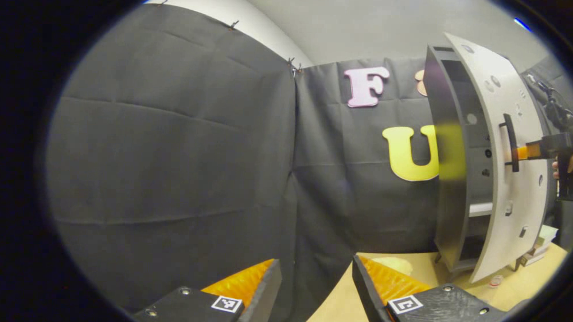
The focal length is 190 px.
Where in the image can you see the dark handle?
[509, 142]

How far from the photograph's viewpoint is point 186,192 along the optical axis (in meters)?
0.547

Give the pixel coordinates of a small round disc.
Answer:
(496,281)

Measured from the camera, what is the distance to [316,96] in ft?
3.664

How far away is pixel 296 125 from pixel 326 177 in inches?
16.30

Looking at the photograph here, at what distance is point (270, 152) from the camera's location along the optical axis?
951 mm

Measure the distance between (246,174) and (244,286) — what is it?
71.5 centimetres

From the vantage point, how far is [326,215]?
999 mm

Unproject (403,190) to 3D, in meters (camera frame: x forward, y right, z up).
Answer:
(0.780, 0.587, -0.169)

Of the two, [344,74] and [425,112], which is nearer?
[425,112]

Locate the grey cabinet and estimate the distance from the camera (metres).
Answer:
[447,189], 0.482 metres

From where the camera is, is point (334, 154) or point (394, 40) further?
point (394, 40)

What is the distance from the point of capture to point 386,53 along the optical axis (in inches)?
80.13

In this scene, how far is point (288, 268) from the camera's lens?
0.883 meters

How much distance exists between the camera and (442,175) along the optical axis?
545 millimetres

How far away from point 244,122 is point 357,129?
610 mm

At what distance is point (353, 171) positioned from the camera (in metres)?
0.944

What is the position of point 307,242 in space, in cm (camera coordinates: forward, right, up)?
(101.7, 11.5, -56.3)

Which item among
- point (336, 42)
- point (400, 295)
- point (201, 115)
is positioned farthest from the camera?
point (336, 42)
